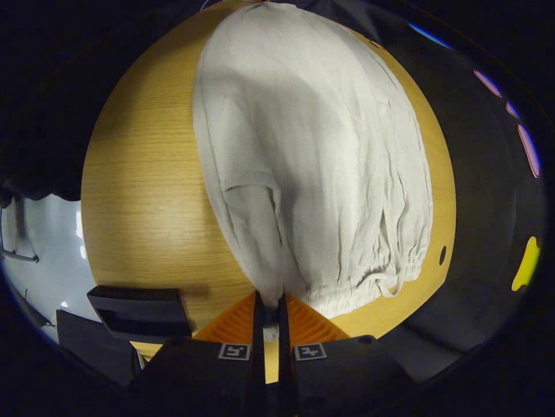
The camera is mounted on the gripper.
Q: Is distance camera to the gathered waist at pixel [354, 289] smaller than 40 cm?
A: yes
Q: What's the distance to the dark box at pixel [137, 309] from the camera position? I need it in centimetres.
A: roughly 9.0 cm
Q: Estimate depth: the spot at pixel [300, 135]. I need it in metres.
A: roughly 0.141 m
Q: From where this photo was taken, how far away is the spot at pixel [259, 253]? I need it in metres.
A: roughly 0.126 m
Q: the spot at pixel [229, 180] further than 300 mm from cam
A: no
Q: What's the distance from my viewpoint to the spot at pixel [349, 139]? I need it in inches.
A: roughly 6.2 in
